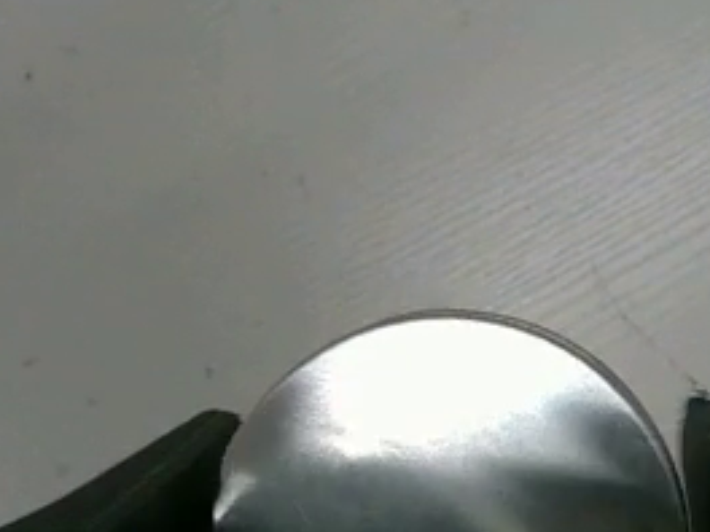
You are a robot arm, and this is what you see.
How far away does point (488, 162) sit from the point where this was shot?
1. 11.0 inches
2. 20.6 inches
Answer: 1. 11.0 inches
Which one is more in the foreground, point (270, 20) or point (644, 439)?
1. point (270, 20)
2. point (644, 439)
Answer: 2. point (644, 439)
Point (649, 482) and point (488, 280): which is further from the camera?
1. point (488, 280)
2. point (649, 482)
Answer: 1. point (488, 280)
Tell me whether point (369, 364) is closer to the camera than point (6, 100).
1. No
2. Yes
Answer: 2. Yes
